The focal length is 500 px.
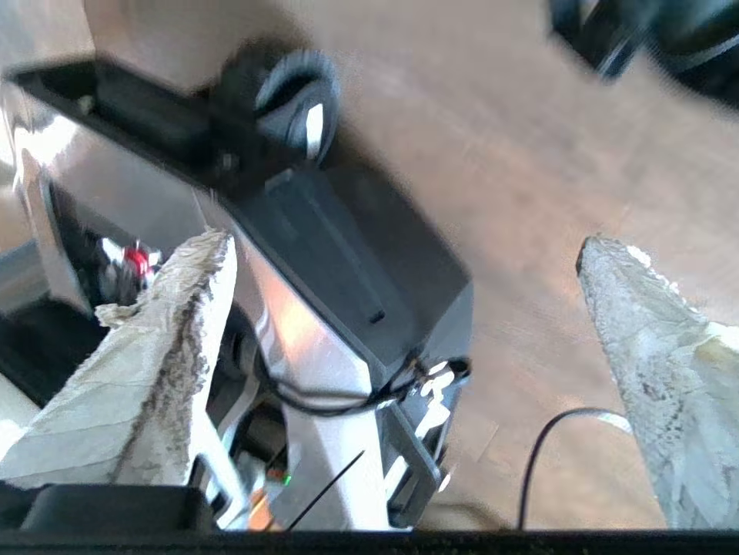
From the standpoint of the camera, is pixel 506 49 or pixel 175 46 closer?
pixel 506 49

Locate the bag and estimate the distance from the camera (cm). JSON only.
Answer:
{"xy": [717, 38], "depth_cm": 19.2}

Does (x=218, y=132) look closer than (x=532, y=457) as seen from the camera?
Yes

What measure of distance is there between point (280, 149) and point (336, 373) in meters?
0.164

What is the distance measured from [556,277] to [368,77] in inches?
10.68

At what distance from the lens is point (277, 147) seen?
346 mm

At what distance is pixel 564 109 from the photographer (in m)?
0.397

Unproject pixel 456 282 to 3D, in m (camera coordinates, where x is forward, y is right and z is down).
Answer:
(0.483, 0.084, 0.005)

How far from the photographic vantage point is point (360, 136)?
0.533 m

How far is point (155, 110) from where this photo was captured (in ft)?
1.138

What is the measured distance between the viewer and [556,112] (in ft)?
1.316

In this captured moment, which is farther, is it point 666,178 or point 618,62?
point 666,178

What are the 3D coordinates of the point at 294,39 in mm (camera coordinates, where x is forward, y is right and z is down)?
(509, -77, -244)

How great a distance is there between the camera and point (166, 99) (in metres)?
0.363

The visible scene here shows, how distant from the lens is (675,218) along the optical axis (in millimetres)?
398

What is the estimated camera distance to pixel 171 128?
33.6cm

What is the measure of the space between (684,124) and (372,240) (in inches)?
9.85

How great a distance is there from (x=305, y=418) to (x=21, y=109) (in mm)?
328
